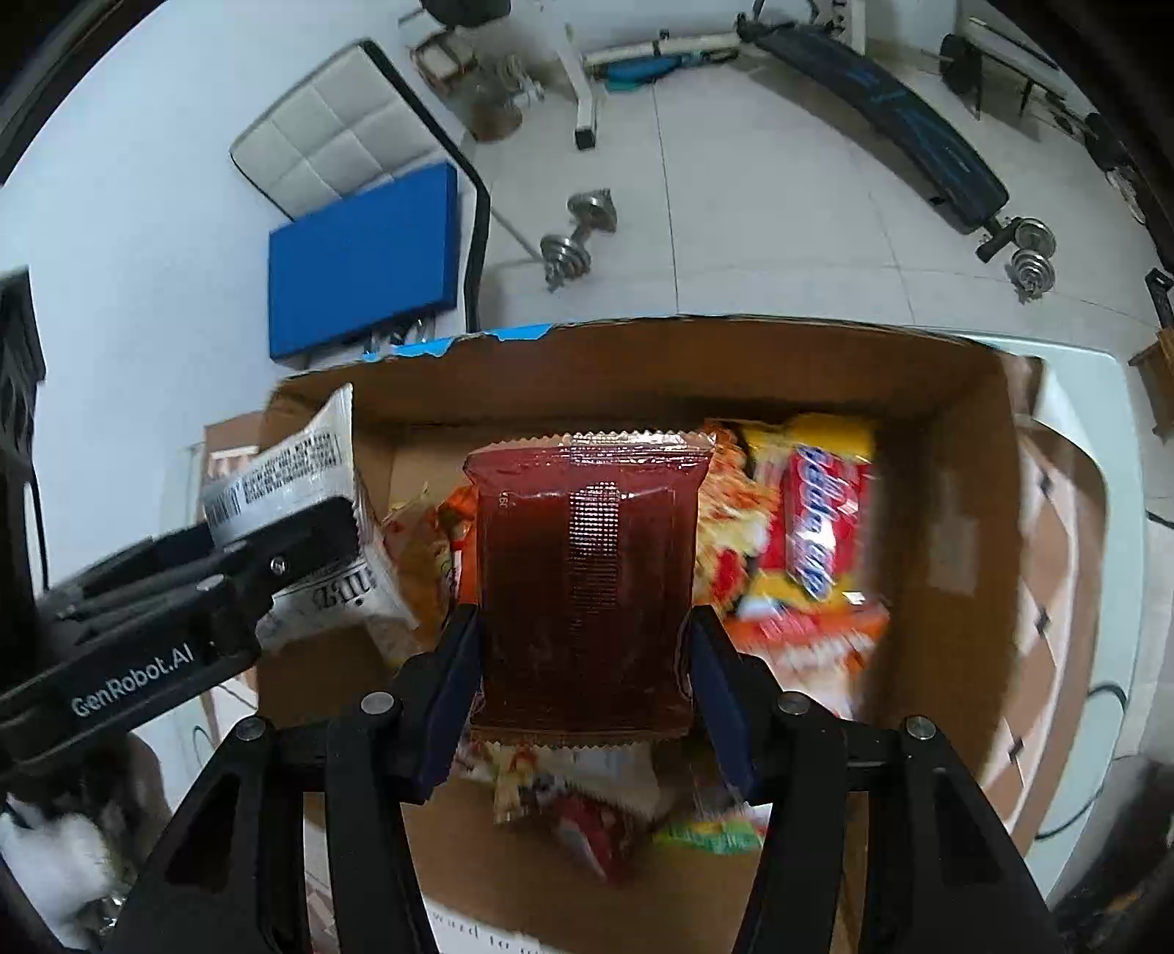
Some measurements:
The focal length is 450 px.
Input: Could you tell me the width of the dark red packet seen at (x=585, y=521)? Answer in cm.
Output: 5.4 centimeters
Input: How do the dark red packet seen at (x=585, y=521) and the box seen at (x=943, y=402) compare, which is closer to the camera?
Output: the dark red packet
